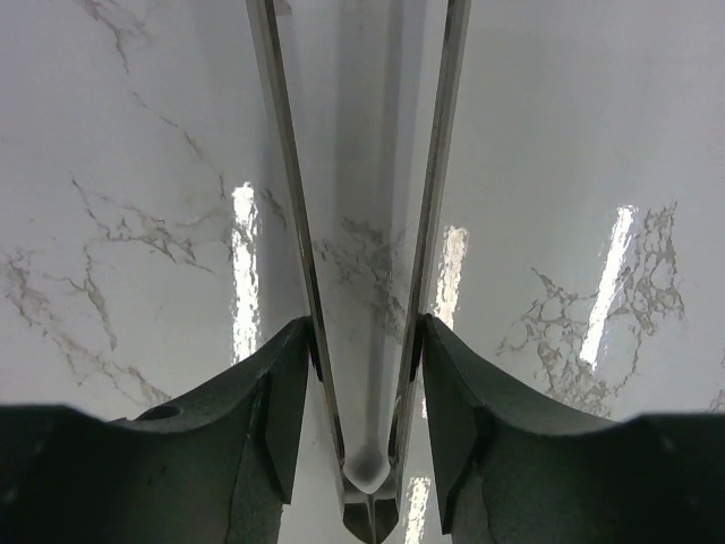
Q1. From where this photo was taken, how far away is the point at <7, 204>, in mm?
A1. approximately 139 mm

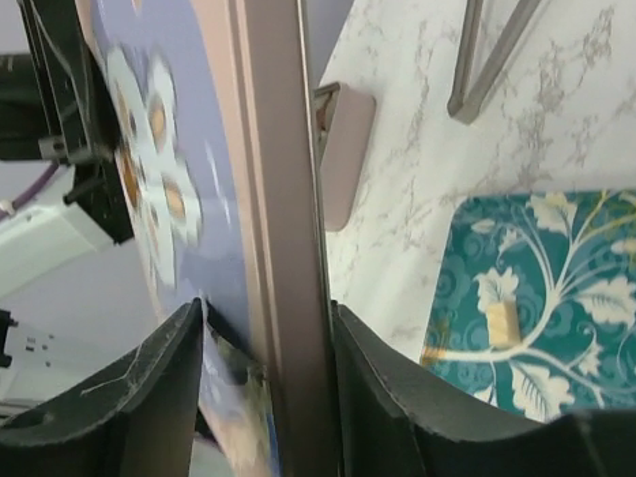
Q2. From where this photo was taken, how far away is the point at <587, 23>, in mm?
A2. approximately 467 mm

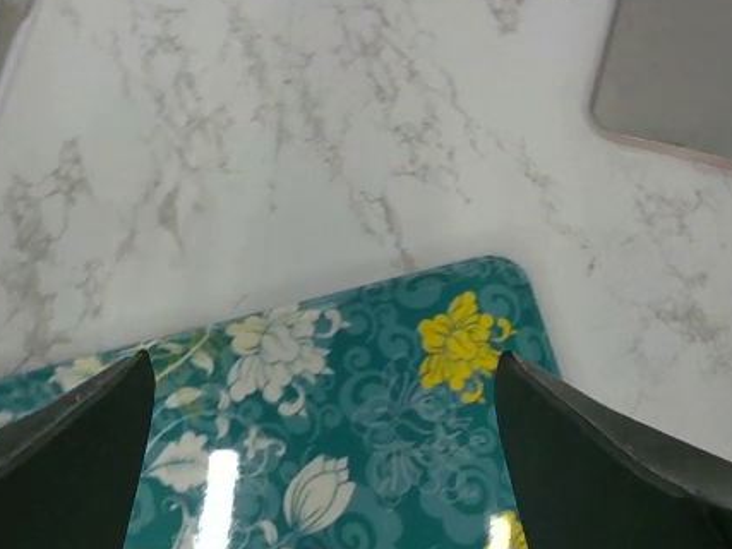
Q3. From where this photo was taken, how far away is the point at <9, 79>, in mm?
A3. approximately 487 mm

